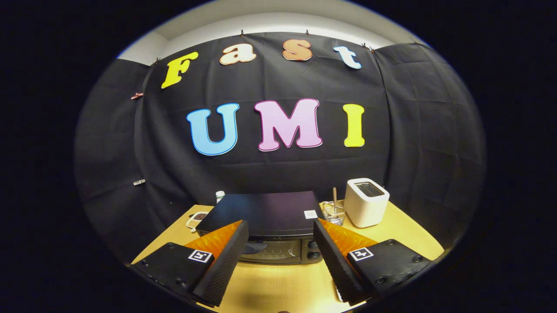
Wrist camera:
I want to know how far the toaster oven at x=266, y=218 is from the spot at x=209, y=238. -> 25.9 cm
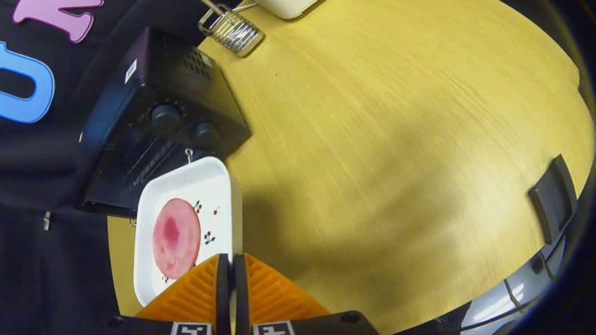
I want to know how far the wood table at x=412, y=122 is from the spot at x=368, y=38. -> 15.4 cm
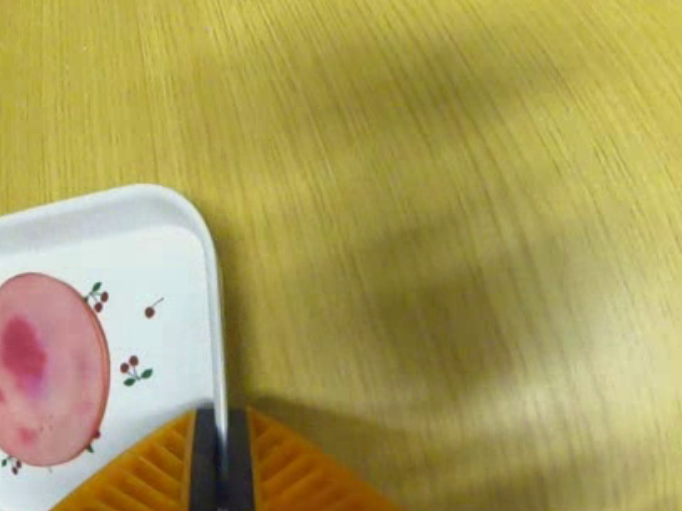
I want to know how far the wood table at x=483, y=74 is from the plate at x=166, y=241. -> 13.2 cm
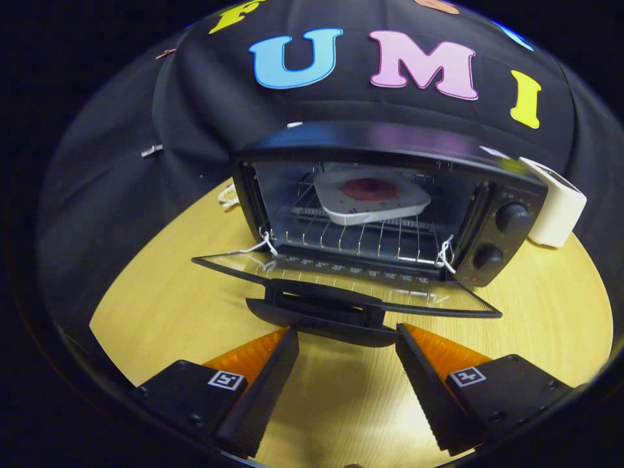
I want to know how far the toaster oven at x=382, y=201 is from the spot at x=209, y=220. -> 38.2 cm
